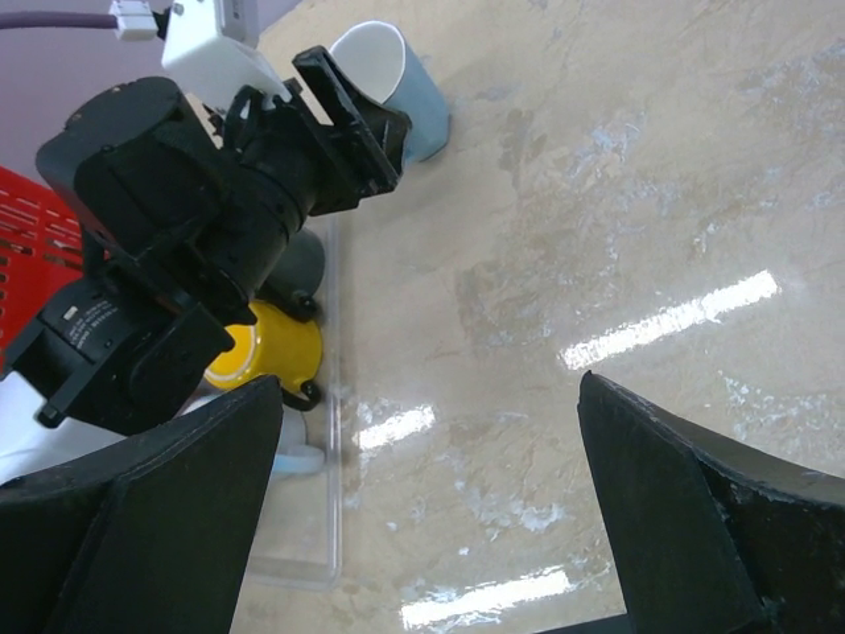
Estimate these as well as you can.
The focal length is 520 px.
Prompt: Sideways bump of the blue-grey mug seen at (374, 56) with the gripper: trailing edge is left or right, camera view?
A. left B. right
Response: B. right

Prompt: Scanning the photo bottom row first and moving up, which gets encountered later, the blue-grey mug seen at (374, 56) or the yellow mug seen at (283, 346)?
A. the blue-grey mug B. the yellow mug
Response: A. the blue-grey mug

